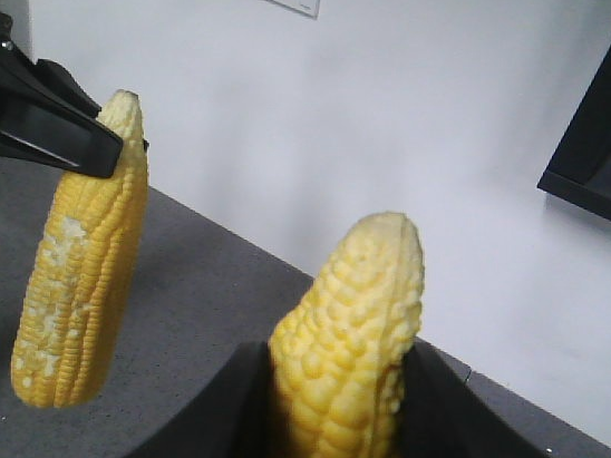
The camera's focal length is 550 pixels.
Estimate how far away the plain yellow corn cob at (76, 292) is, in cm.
30.1
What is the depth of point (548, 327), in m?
0.65
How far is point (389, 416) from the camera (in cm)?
8.6
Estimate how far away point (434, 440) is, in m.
0.08
